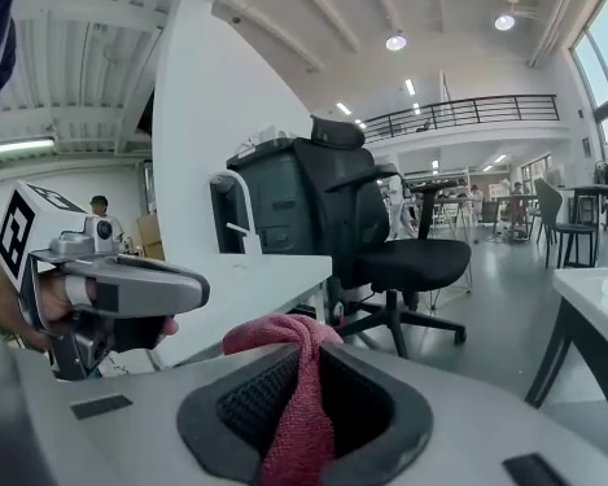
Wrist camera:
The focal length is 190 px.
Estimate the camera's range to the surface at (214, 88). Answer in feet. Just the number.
5.8
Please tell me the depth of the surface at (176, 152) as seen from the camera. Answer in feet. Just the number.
2.7
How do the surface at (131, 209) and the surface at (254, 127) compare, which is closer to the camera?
surface at (254, 127)
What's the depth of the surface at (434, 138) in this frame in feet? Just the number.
14.3
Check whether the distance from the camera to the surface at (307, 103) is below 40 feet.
yes
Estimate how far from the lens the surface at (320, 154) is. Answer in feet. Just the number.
2.9
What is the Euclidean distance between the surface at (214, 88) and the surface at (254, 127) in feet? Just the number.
2.2
